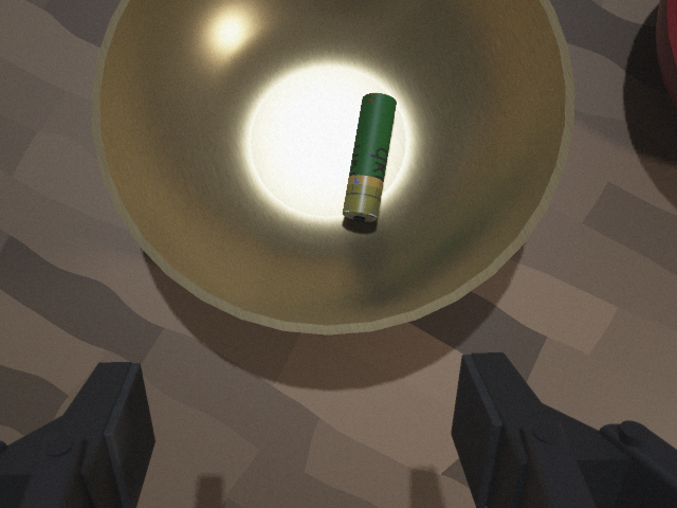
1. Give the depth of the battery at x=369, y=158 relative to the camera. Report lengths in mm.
216
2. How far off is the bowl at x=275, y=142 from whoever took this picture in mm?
233
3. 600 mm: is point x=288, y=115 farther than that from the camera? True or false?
false
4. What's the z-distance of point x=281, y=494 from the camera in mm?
216
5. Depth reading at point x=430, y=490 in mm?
217
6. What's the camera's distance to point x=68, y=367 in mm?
221
